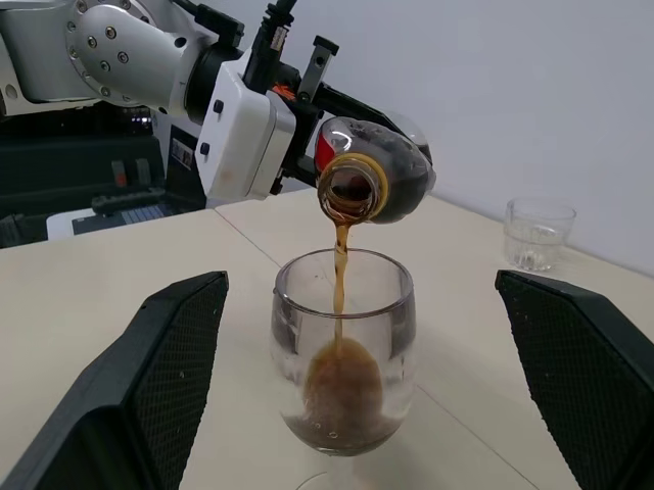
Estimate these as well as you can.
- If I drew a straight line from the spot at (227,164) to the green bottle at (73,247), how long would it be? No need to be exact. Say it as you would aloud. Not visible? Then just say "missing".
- missing
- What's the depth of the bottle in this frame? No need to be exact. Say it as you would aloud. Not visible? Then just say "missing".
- Fifteen centimetres.
